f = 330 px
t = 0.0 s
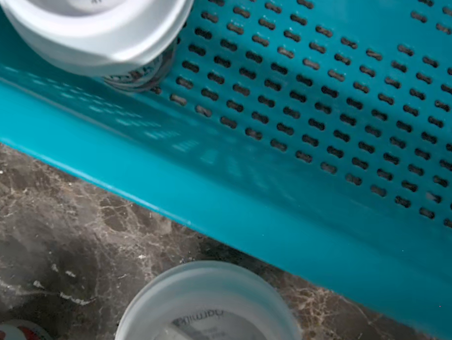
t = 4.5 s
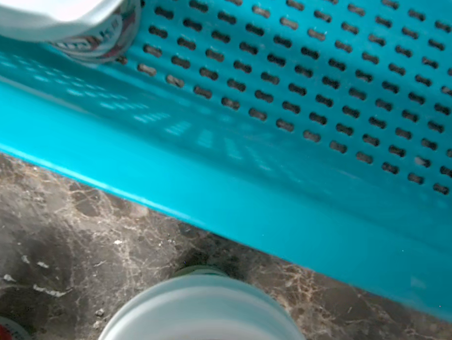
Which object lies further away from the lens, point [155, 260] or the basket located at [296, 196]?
Point [155, 260]
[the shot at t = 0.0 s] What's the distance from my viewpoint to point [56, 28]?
Roughly 4.1 inches
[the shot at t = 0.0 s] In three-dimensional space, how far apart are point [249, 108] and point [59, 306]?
Roughly 5.9 inches
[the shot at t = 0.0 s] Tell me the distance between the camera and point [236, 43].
Roughly 7.5 inches
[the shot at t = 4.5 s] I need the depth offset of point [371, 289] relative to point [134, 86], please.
Roughly -3.8 inches
